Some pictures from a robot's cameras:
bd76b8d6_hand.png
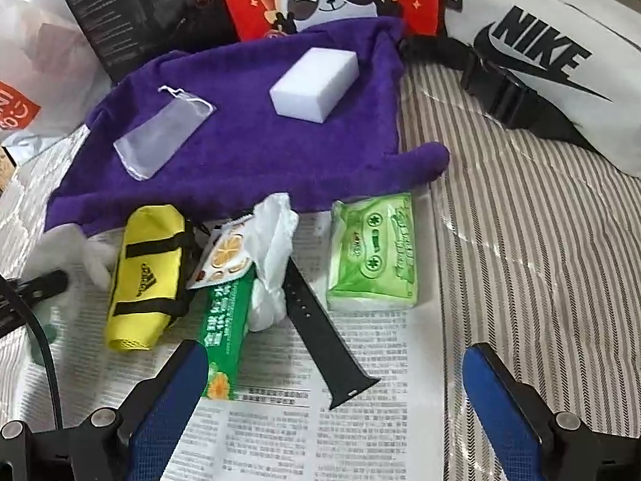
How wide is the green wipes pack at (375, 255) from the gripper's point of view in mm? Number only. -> 51
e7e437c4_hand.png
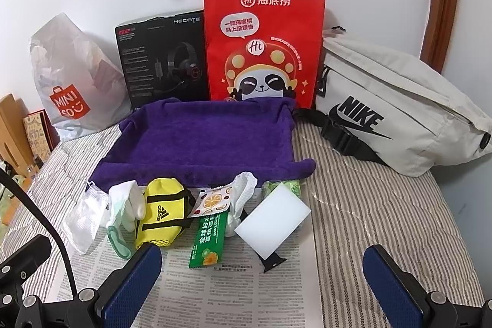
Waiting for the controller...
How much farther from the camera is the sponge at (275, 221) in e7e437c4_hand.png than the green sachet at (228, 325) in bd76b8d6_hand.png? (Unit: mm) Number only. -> 71
